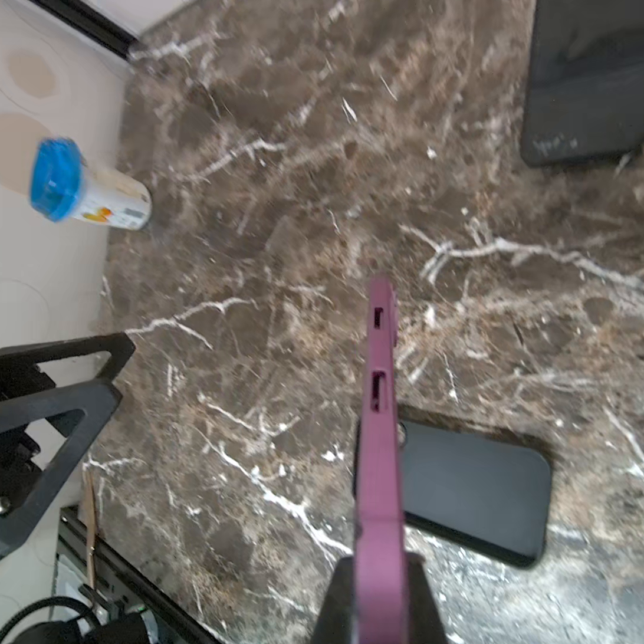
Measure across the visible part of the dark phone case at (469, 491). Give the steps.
True size ≈ 7.4 cm
Endpoints: (457, 542), (483, 436)
Size in the image = √((483 − 457)² + (542 − 436)²) = 109 px
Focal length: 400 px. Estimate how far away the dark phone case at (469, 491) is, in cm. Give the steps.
Depth = focal length × true size / size in the image = 400 × 7.4 / 109 = 27.2 cm
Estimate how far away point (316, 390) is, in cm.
36.4
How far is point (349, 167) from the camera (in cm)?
35.9
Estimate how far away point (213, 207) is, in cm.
47.1
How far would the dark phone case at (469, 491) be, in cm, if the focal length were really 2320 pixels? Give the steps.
Depth = focal length × true size / size in the image = 2320 × 7.4 / 109 = 157.5 cm
